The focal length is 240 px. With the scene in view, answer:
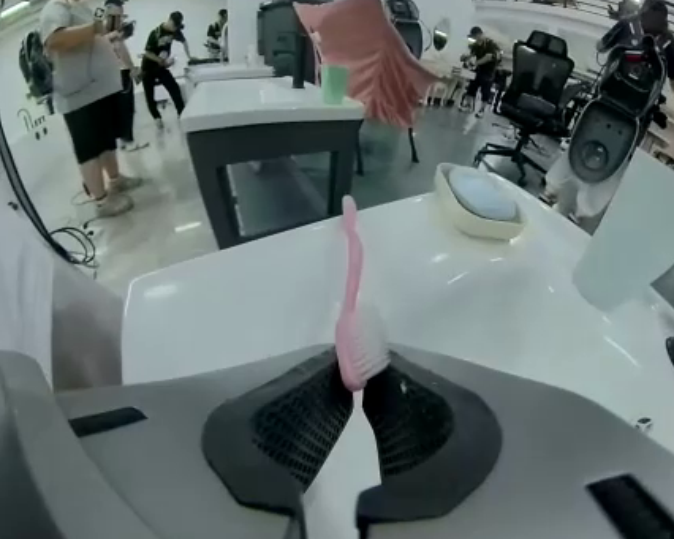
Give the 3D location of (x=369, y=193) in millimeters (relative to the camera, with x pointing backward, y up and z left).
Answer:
(-1105, 366, -156)

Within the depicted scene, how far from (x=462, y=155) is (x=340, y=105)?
1582 millimetres

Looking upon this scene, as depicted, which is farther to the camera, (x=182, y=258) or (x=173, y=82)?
(x=173, y=82)

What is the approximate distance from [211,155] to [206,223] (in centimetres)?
86.4

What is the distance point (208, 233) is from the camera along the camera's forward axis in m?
1.133

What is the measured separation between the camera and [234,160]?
1.509ft

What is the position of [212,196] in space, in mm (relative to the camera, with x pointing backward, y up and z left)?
(-496, 156, 285)

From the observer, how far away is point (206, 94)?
539 millimetres

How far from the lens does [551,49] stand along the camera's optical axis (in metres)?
0.886

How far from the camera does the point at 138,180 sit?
1.460 metres

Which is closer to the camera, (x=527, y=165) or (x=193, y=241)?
(x=193, y=241)

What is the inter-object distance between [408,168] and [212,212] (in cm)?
119.9

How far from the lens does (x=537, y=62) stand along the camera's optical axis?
3.282ft

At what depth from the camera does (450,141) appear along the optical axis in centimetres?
182.0

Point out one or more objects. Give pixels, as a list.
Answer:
- pink toothbrush [352,285]
- frosted cup [644,226]

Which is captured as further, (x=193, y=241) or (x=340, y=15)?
(x=193, y=241)

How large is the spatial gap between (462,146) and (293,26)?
67.98 inches

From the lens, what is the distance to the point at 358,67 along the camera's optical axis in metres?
0.834
